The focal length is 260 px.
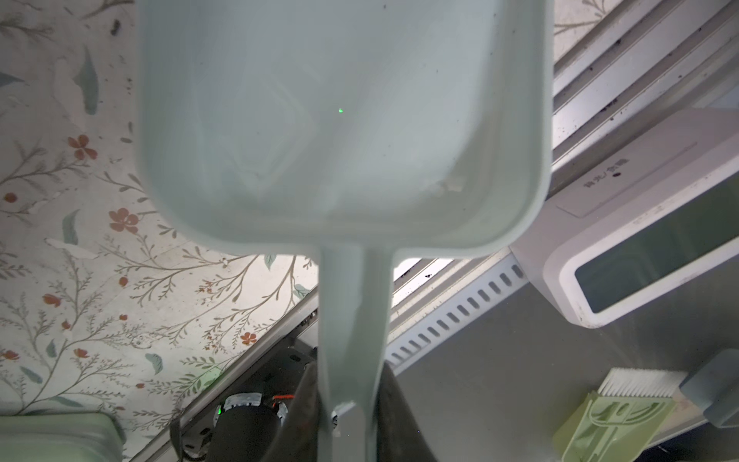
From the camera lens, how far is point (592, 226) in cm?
15.3

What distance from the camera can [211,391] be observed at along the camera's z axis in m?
0.245

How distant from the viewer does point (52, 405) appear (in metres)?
0.259

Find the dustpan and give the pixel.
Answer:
[340,119]

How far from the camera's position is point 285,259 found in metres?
0.201

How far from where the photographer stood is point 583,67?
0.155 metres

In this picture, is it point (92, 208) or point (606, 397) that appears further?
point (606, 397)

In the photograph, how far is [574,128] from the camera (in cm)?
17.1

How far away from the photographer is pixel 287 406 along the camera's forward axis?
260 mm

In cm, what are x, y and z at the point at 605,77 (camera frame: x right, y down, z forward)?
(15.8, -8.7, 15.8)

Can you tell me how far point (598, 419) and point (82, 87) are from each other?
1.875 ft

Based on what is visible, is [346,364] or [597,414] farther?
[597,414]

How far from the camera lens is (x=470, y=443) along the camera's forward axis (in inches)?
13.88

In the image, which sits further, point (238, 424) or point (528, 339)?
point (528, 339)

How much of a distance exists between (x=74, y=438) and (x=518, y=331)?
43.3cm

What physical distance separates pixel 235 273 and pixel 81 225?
10.4cm

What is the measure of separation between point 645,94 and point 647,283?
111 mm

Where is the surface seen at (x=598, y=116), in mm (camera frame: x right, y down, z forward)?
(164, -69, 169)
